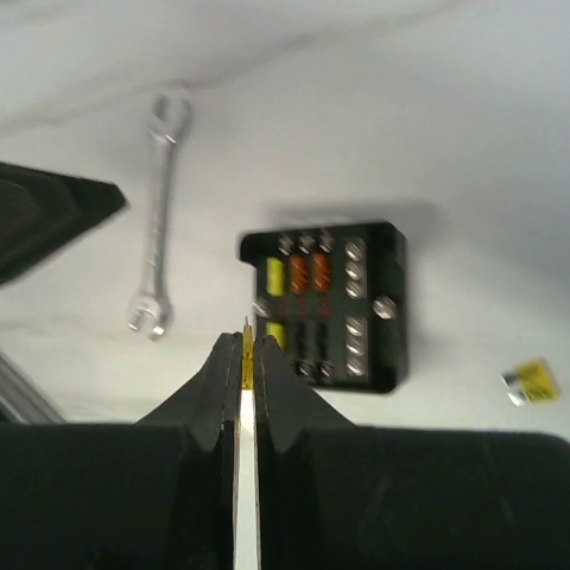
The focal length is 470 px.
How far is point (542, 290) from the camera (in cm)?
22.3
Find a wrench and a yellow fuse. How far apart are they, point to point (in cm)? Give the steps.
Wrench: at (151, 311), depth ≈ 33.1 cm
Yellow fuse: at (274, 267), depth ≈ 25.6 cm
Difference across the image ≈ 8.9 cm
Depth difference = 33.1 − 25.6 = 7.5 cm
Total distance = √(difference across the image² + depth difference²) = √(8.9² + 7.5²) = 11.6 cm
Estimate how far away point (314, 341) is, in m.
0.250
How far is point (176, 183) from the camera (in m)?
0.330
